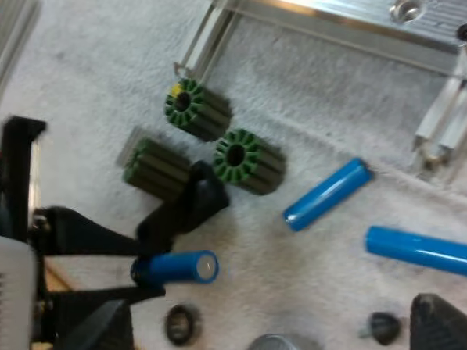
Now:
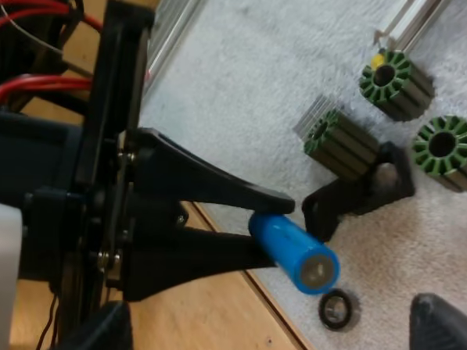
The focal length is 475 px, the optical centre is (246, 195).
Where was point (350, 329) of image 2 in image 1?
[195, 340]
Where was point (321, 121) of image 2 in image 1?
[134, 150]
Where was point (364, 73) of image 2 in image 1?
[168, 102]
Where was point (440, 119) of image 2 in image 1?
[231, 134]
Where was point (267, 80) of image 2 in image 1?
[90, 119]
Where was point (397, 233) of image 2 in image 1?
[222, 242]
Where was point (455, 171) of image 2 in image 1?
[248, 176]
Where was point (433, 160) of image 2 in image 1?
[231, 170]
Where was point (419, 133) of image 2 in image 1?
[218, 149]
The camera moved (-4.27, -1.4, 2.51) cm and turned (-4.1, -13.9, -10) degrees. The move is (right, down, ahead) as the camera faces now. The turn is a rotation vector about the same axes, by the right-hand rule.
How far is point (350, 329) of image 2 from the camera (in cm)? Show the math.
In image 1: (195, 340)
Lens distortion: small
Corrected for the turn = (195, 340) rotated by (4.1, 13.9, 10) degrees = (289, 302)
Parallax in x = 289 - 350 = -61 px
Pixels from centre = 289 - 246 = 43 px
Depth = (focal length × move right - pixels from centre × move ahead) / parallax = (475 × (-4.27) - 43 × 2.51) / (-61) = (-2028.25 - 107.93) / (-61) = -2136.18 / (-61) = 35.0 cm
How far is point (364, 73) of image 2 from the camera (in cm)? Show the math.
In image 1: (168, 102)
Lens distortion: small
Corrected for the turn = (168, 102) rotated by (4.1, 13.9, 10) degrees = (304, 65)
Parallax in x = 304 - 364 = -60 px
Pixels from centre = 304 - 246 = 58 px
Depth = (focal length × move right - pixels from centre × move ahead) / parallax = (475 × (-4.27) - 58 × 2.51) / (-60) = (-2028.25 - 145.58) / (-60) = -2173.83 / (-60) = 36.2 cm
